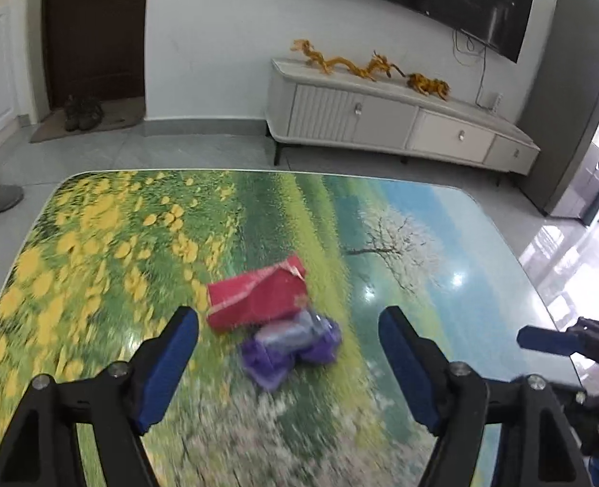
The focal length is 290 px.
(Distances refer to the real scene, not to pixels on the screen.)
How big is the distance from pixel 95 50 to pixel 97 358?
6.819 ft

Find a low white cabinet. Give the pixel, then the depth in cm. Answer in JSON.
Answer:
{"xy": [399, 124], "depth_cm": 118.5}

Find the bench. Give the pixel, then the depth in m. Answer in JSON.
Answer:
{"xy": [102, 243], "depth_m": 0.222}

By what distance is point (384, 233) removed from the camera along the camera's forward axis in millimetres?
299

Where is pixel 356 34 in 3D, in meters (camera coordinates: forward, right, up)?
(1.088, 0.275, 0.962)

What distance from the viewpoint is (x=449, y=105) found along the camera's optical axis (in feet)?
4.001

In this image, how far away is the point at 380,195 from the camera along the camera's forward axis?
34.7cm

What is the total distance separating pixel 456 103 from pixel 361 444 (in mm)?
1673

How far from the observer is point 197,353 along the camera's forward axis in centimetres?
17.9

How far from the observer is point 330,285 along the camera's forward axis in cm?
24.1

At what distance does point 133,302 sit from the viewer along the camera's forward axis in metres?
0.193

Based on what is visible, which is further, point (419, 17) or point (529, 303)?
point (419, 17)

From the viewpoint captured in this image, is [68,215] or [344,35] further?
[344,35]

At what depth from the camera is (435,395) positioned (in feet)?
0.212

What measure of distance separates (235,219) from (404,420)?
0.225m

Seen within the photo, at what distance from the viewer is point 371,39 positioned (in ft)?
3.660

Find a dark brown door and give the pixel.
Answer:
[95,5]

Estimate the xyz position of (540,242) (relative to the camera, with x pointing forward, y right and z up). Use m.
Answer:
(1.276, 1.395, -0.013)

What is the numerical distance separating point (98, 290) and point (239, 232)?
0.136 metres

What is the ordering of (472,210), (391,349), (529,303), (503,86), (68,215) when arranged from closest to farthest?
(391,349) → (68,215) → (529,303) → (472,210) → (503,86)
